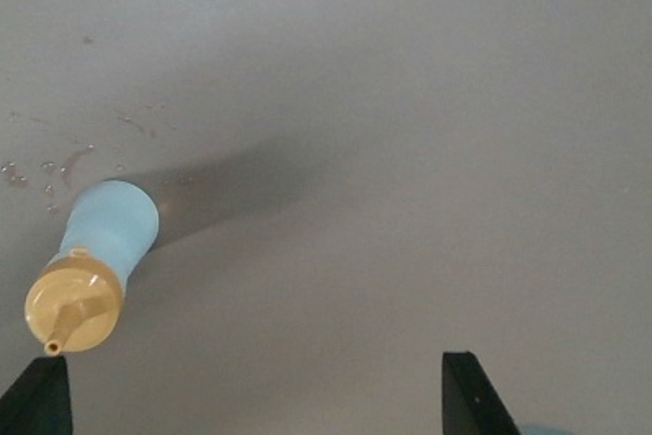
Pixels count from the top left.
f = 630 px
What lateral correction lines the TCP up with the bottle at <75, 296> in mm?
Answer:
116 to the left
how far ahead along the gripper direction is the bottle at <75, 296>
I need it in mm.
Answer:
196
